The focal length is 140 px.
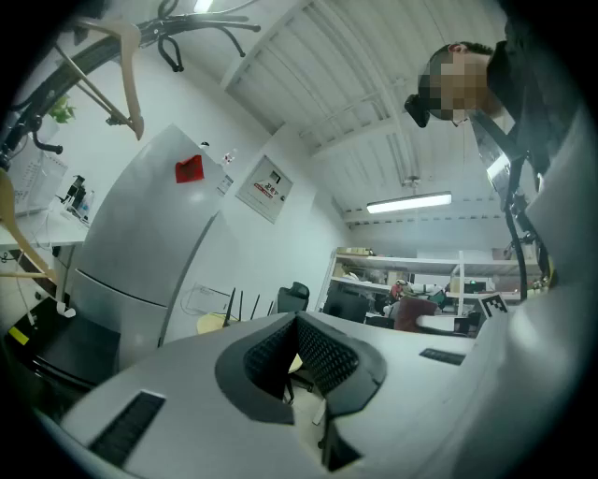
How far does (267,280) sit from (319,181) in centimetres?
150.9

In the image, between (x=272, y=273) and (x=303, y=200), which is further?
(x=303, y=200)

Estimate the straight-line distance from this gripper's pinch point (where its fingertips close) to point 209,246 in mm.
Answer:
1107

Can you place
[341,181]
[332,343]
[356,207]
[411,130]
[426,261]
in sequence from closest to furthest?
[332,343], [411,130], [426,261], [341,181], [356,207]

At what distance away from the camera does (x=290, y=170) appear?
1549 mm

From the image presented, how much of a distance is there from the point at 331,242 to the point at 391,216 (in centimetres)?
126.0

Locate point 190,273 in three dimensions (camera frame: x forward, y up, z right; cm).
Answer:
(87.0, -24.6, -79.2)

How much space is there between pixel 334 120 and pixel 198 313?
2.390 metres

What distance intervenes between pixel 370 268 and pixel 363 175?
1707 mm

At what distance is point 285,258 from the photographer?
4.982 ft

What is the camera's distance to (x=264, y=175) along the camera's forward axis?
4.314 ft

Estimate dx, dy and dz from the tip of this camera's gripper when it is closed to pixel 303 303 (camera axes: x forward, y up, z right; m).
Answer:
(1.583, -0.750, 0.053)

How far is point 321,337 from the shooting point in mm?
75

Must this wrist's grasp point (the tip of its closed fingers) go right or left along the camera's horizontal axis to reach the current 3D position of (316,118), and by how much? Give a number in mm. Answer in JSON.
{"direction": "right", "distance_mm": 211}

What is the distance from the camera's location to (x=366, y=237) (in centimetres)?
297.7

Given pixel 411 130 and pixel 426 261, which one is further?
pixel 426 261

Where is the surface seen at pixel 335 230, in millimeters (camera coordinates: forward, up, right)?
(2705, 186, 735)

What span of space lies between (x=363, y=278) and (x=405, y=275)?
81.7cm

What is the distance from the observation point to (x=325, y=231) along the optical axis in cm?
244.0

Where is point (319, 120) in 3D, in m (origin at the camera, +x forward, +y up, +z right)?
(1.419, 1.477, 0.254)

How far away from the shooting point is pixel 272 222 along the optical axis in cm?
138.9

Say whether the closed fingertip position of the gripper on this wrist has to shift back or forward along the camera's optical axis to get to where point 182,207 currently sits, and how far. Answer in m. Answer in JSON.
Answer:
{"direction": "forward", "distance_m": 0.475}

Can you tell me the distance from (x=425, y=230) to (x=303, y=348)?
10.701ft

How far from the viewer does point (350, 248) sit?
2316 mm

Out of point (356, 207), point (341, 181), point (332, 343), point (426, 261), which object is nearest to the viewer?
point (332, 343)

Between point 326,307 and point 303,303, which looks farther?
point 326,307

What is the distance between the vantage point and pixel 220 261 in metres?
1.036
